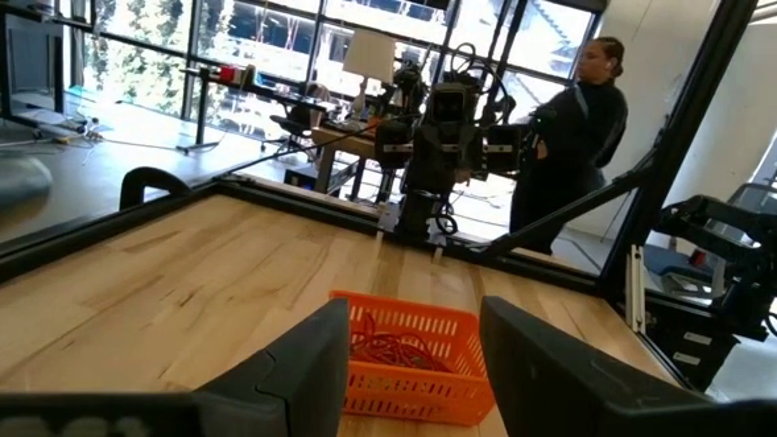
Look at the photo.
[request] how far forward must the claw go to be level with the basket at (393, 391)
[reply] About 0.176 m
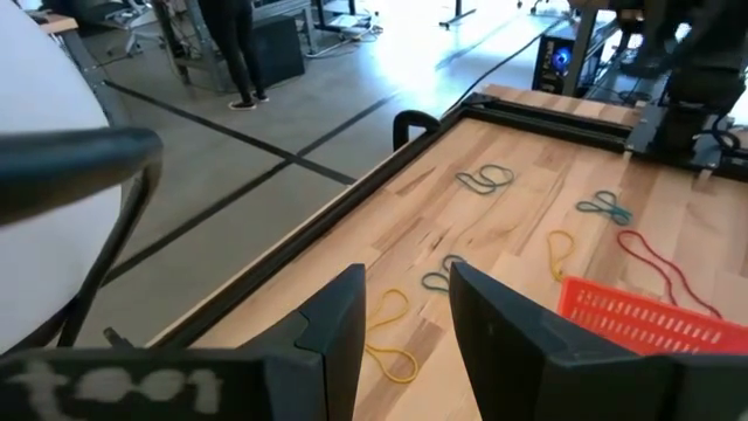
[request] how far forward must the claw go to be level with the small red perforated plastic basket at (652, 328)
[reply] About 0.212 m
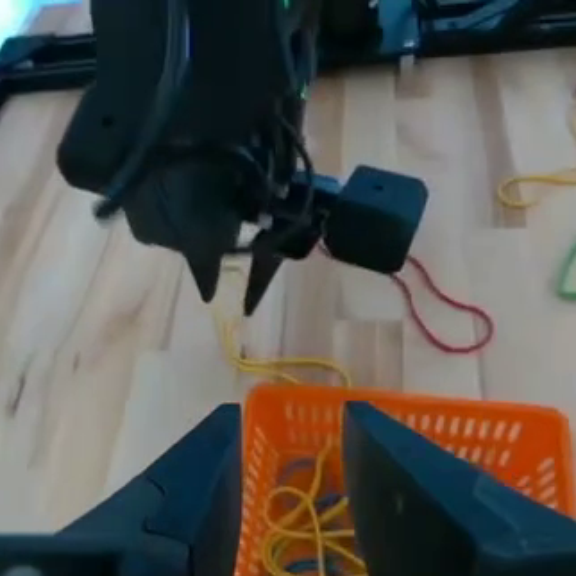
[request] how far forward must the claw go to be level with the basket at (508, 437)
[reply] About 0.155 m
